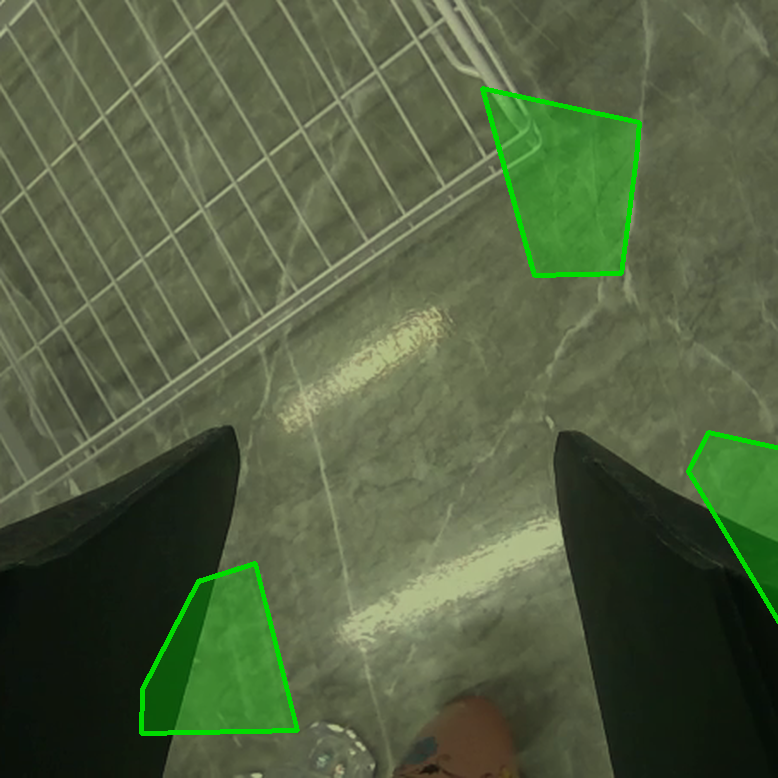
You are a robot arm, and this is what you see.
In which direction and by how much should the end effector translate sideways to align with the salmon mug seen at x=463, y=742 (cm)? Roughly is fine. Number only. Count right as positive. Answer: 3
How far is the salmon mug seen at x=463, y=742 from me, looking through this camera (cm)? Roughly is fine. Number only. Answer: 39
